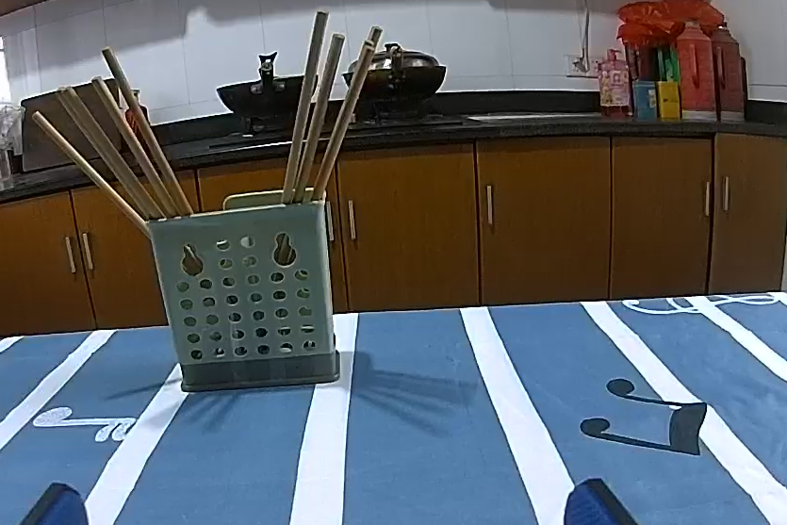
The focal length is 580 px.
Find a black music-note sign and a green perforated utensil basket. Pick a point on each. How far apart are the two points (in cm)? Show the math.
Black music-note sign: pixel (683, 435), depth: about 32.7 cm
Green perforated utensil basket: pixel (243, 273), depth: about 42.5 cm
Difference in the image plane: about 31.8 cm
Depth difference = 42.5 - 32.7 = 9.8 cm
Distance = sqrt(difference in the image plane^2 + depth difference^2) = sqrt(31.8^2 + 9.8^2) = 33.3 cm
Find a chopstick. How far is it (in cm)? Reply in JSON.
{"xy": [175, 197], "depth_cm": 39.8}
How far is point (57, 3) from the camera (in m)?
1.820
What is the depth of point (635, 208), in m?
1.525
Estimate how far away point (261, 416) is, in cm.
41.7
